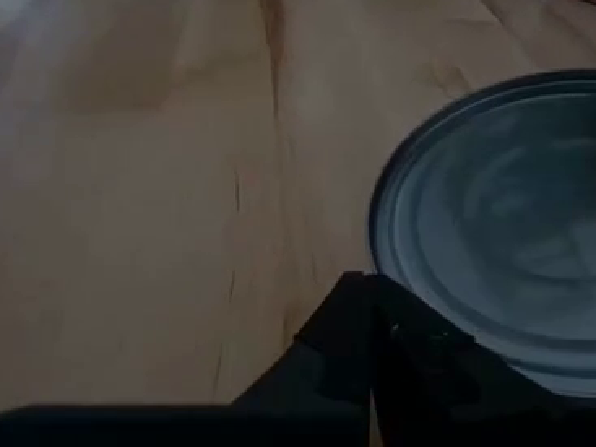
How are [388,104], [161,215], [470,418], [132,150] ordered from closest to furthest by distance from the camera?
1. [470,418]
2. [161,215]
3. [132,150]
4. [388,104]

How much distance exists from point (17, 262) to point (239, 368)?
7.6 cm

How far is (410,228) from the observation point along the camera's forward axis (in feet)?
0.411

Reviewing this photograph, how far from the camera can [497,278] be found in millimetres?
117

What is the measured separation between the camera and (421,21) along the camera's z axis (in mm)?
300

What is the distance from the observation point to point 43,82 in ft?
0.793

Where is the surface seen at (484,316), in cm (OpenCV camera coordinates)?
(4.0, 2.0, 11.1)

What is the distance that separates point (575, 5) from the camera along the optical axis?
1.089ft

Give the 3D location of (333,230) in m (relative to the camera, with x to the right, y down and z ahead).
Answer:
(0.011, 0.002, 0.166)

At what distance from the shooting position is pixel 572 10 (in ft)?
1.071

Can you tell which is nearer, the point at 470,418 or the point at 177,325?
the point at 470,418

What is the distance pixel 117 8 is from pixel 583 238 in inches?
11.15

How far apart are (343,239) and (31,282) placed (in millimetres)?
90

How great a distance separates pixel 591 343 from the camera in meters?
0.103

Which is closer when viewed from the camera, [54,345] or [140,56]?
[54,345]

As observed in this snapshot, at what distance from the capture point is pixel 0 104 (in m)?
0.227

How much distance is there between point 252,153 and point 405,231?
91mm

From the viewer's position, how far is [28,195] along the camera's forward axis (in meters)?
0.181

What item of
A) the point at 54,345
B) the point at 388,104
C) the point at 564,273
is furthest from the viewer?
the point at 388,104

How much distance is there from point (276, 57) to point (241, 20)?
0.169ft

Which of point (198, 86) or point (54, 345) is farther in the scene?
point (198, 86)

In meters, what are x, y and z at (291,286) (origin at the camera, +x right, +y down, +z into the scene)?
(-0.002, 0.018, 0.150)

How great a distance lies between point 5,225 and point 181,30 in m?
0.159
